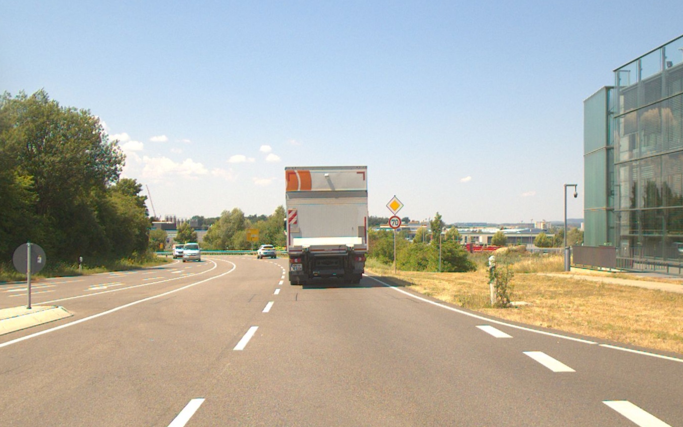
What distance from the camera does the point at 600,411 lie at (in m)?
6.88

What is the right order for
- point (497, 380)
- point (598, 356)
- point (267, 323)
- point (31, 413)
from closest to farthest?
point (31, 413), point (497, 380), point (598, 356), point (267, 323)

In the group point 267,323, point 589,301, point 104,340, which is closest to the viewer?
point 104,340

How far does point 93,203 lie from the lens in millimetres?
64777

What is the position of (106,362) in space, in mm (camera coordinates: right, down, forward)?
(-2745, 1658, 9568)

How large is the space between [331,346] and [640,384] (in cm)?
419

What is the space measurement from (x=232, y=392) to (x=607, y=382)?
3743 millimetres

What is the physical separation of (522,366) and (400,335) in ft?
10.2

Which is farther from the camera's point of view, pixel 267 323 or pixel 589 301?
pixel 589 301

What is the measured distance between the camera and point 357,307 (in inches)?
663

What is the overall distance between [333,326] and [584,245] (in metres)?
28.5

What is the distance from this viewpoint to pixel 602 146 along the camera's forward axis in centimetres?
4828

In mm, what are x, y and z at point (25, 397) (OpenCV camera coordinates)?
(-2904, 1610, 7568)

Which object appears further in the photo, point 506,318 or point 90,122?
point 90,122

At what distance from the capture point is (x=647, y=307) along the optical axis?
53.3 feet

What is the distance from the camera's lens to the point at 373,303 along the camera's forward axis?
1777cm

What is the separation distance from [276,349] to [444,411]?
408cm

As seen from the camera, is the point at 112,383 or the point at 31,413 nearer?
the point at 31,413

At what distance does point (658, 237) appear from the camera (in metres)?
36.0

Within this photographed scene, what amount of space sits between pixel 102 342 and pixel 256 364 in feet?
10.5

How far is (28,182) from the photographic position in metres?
50.9

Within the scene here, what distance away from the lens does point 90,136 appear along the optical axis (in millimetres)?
58718

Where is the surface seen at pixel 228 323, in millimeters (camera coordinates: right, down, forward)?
(-1938, 1797, 13957)
